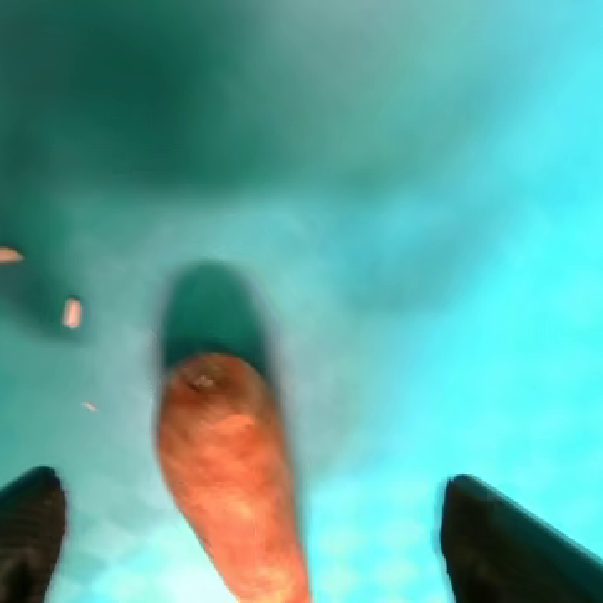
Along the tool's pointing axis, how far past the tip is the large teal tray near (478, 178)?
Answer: 36 millimetres.
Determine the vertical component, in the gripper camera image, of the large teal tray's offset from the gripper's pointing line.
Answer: Up by 47 millimetres.
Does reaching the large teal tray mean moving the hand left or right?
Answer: Right.
